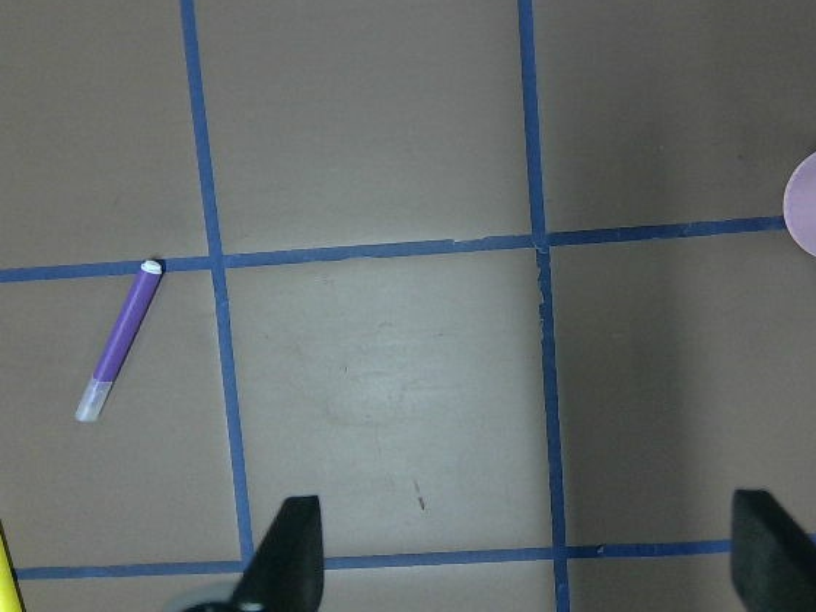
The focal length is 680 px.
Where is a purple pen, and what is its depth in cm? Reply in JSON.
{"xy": [134, 309], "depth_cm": 49.5}
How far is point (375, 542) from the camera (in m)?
0.519
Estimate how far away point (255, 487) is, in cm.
51.8
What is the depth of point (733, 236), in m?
0.483
